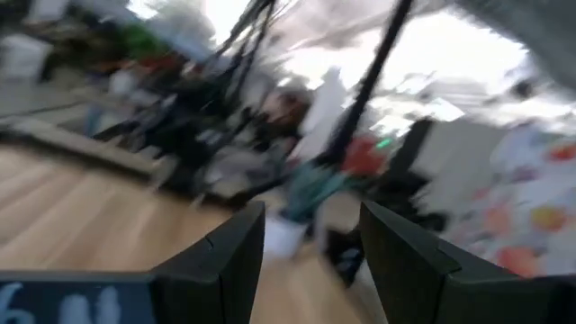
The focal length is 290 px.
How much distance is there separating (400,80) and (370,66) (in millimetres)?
3335

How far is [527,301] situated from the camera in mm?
41

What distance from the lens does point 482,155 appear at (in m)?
2.302

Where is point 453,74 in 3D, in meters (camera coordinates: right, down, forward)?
(1.951, -1.084, 3.461)

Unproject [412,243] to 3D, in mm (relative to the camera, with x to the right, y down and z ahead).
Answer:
(31, 20, 73)

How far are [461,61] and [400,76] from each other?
679 mm

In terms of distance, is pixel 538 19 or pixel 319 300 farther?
pixel 538 19

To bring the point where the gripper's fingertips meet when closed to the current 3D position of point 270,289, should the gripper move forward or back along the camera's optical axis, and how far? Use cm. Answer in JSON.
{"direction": "forward", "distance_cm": 39.2}

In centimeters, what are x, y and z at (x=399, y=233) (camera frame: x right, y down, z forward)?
(3.0, 1.9, 7.9)

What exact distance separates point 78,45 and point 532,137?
568.6 cm

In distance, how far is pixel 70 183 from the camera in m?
0.556

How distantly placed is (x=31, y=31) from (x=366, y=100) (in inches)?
216.37

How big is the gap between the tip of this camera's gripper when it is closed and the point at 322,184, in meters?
0.514

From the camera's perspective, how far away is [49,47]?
409.3 centimetres

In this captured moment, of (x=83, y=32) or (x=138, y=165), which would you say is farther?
(x=83, y=32)

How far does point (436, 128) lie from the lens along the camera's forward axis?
2.912 meters

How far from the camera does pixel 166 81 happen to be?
1821 millimetres

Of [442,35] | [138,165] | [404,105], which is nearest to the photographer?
[138,165]

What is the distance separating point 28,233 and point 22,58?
4896 mm

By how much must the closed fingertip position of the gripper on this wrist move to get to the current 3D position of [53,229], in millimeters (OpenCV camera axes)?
(-349, 73, 303)

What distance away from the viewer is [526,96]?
3.086m

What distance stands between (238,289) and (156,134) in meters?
0.508

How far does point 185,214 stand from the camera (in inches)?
25.21

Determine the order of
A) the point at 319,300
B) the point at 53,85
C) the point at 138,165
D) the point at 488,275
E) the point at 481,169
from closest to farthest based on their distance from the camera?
the point at 488,275 → the point at 319,300 → the point at 138,165 → the point at 481,169 → the point at 53,85

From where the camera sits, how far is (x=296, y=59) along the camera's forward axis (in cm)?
451.9

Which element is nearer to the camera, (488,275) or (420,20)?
(488,275)

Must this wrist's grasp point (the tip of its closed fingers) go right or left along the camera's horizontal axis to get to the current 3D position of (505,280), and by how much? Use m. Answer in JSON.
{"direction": "right", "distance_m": 0.024}
